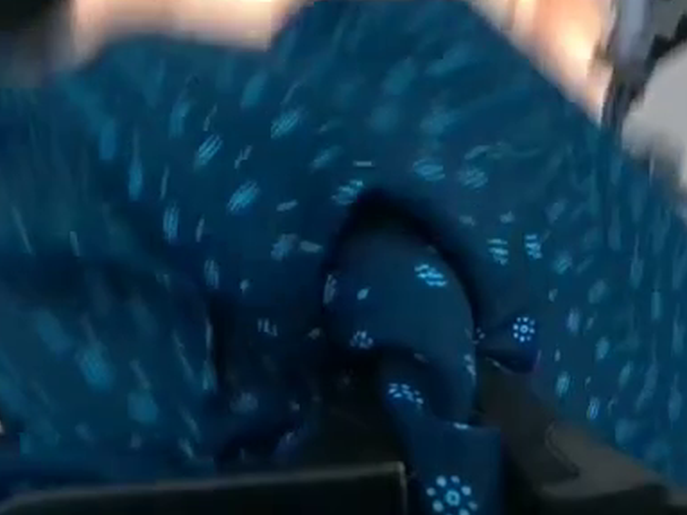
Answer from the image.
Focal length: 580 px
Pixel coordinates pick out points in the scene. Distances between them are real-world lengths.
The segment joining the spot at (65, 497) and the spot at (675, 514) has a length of 0.038 metres.
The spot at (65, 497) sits 0.036 metres from the camera.
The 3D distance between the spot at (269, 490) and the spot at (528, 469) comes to 0.036 metres.
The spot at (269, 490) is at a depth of 0.035 metres.
